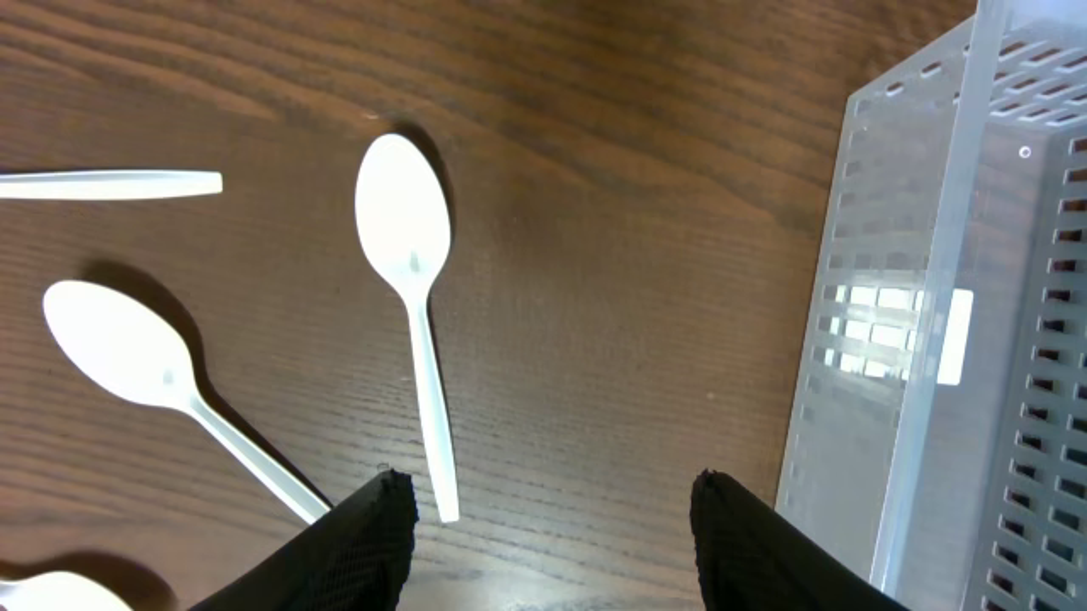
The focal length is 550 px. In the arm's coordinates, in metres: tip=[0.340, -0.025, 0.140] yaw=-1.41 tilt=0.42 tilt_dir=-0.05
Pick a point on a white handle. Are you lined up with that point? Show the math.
White handle: pixel (95, 185)
Spot straight below the gripper: (514, 365)
Gap right in the picture ≈ -0.173 m
Gap up in the picture ≈ 0.074 m
Picture right, in the arm's axes = (cos(yaw), sin(yaw)) = (cos(-1.41), sin(-1.41)) = (0.160, -0.987)
Picture up, in the arm's axes = (-sin(yaw), cos(yaw)) = (0.987, 0.160)
Move = gap right × picture right + gap up × picture up = -0.173 × (0.160, -0.987) + 0.074 × (0.987, 0.160) = (0.045, 0.183) m
Target = tip + move = (0.340, -0.025) + (0.045, 0.183) = (0.385, 0.158) m
Length of the move = √(0.045² + 0.183²) = 0.188 m
Lined up (within 0.02 m)? 0.188 ≥ 0.02, so no
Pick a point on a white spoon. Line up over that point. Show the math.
White spoon: pixel (401, 214)
Spot straight below the gripper: (514, 365)
Gap right in the picture ≈ -0.048 m
Gap up in the picture ≈ 0.064 m
Picture right, in the arm's axes = (cos(yaw), sin(yaw)) = (cos(-1.41), sin(-1.41)) = (0.160, -0.987)
Picture up, in the arm's axes = (-sin(yaw), cos(yaw)) = (0.987, 0.160)
Move = gap right × picture right + gap up × picture up = -0.048 × (0.160, -0.987) + 0.064 × (0.987, 0.160) = (0.055, 0.058) m
Target = tip + move = (0.340, -0.025) + (0.055, 0.058) = (0.395, 0.033) m
Length of the move = √(0.055² + 0.058²) = 0.080 m
Lined up already (within 0.02 m)? 0.080 ≥ 0.02, so no
